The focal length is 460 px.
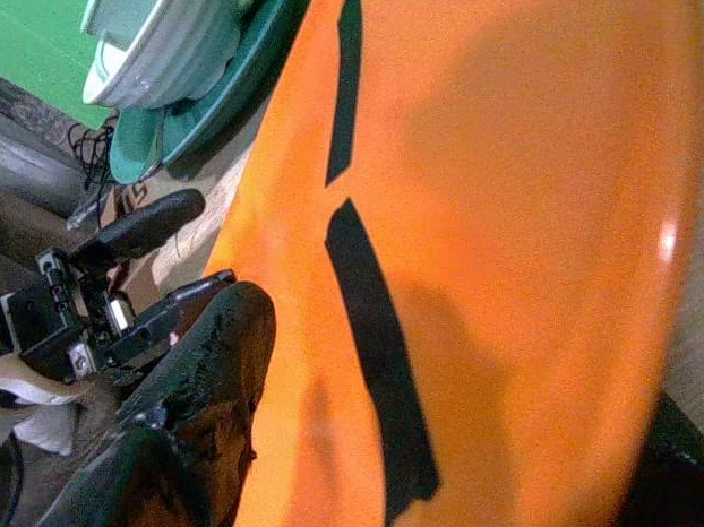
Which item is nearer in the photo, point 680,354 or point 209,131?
point 680,354

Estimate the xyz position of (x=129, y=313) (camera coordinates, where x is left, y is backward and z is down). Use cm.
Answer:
(11.6, -23.7, 2.6)

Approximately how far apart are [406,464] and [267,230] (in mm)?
124

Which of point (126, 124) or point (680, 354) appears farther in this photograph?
point (126, 124)

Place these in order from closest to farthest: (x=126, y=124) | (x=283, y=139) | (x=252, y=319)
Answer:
(x=252, y=319) < (x=283, y=139) < (x=126, y=124)

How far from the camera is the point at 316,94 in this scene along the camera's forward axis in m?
0.190

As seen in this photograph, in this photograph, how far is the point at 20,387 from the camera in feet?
0.705

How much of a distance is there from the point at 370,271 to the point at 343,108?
67 millimetres

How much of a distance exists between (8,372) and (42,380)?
1.5 centimetres

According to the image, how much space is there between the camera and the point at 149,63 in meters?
0.278

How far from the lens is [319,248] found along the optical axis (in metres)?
0.162

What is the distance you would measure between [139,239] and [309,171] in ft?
0.422

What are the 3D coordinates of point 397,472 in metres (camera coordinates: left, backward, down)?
(-0.010, -0.104, 0.048)

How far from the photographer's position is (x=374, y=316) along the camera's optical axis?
0.129m

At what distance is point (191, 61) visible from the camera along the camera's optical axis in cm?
29.8

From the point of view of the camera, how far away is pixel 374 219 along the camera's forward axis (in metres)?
0.143

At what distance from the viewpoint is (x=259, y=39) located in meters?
0.245

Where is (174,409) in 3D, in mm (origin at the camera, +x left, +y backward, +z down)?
(25, -63, 20)

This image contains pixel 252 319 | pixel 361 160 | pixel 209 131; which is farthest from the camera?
pixel 209 131

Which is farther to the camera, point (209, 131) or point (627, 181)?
point (209, 131)

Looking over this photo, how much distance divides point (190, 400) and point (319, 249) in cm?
10.1

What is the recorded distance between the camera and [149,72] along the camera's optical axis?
0.284 m

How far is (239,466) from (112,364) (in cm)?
18.1
